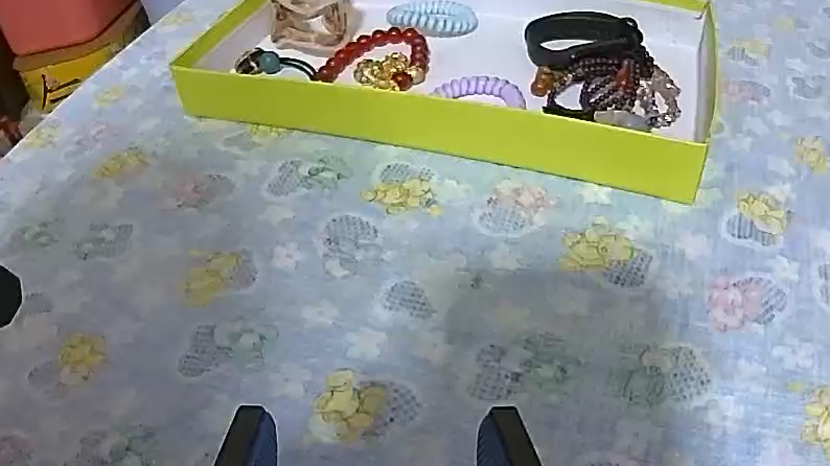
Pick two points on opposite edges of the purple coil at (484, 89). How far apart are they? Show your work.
Actual size ≈ 4.1 cm
Edge pixels: (445, 83), (523, 95)
Size in pixels = √((523 − 445)² + (95 − 83)²) = 79 px
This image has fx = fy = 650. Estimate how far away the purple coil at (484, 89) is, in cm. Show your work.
Depth = focal length × actual size ÷ size in pixels = 650 × 4.1 ÷ 79 = 33.7 cm
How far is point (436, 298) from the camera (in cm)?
24.1
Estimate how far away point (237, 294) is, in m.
0.26
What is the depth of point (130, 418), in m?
0.22
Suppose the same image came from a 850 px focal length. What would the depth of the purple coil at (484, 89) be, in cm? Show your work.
Depth = focal length × actual size ÷ size in pixels = 850 × 4.1 ÷ 79 = 44.1 cm
